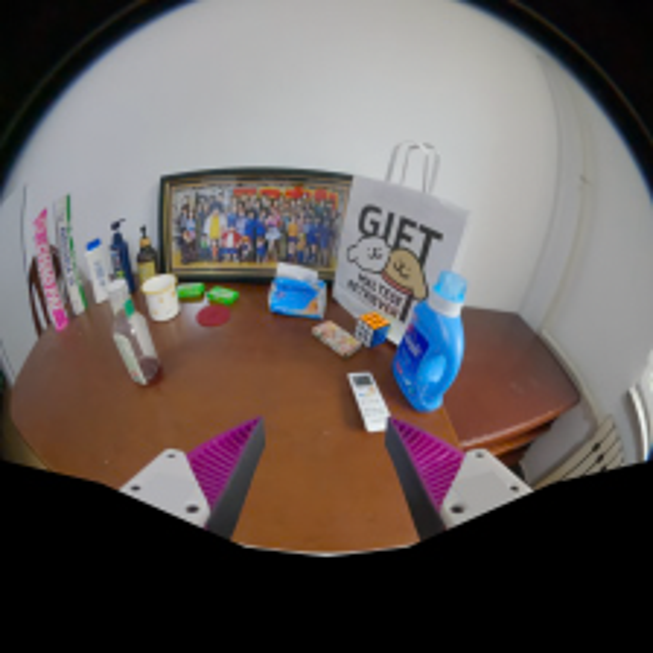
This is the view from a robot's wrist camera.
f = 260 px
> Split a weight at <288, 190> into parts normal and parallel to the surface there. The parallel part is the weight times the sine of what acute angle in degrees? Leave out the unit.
78
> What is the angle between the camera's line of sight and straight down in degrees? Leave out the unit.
54
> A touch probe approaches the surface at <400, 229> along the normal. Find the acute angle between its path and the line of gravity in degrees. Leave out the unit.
89
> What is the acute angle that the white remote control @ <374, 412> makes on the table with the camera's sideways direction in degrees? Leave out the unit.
80
